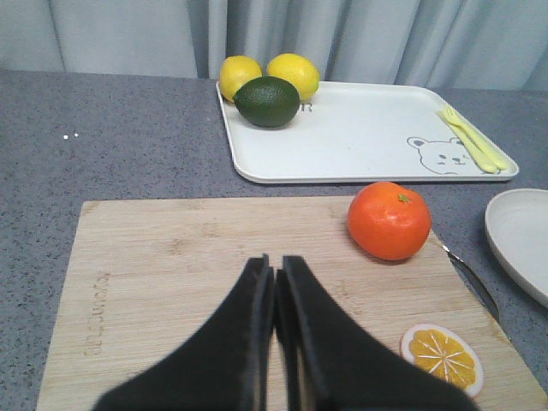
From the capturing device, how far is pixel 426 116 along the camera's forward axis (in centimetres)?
66.0

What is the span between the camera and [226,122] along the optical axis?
1.732 ft

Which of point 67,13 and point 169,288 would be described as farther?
point 67,13

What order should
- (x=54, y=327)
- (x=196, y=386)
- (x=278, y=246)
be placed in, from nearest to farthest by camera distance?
(x=196, y=386), (x=54, y=327), (x=278, y=246)

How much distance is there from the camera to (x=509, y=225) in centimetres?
46.4

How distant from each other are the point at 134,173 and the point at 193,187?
0.065m

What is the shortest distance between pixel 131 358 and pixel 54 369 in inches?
1.76

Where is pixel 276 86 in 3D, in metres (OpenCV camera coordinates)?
(0.003, -0.125, 0.524)

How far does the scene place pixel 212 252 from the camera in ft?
1.158

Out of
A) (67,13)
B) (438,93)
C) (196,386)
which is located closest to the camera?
(196,386)

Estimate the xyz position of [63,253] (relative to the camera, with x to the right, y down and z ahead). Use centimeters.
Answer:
(-17.4, 5.6, 34.9)

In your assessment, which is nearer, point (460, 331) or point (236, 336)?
point (236, 336)

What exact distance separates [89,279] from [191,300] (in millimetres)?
77

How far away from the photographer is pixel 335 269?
0.360m

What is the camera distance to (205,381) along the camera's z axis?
62mm

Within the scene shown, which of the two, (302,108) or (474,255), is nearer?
(474,255)

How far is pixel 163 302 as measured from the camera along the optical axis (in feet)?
1.006

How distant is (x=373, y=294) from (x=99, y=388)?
21.0 cm

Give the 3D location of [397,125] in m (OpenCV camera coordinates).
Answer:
(0.181, -0.090, 0.620)

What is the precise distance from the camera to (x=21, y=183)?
407mm

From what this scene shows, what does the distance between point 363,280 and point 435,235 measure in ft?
0.349

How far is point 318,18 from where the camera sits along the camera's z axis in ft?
2.159

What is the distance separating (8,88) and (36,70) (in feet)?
0.209
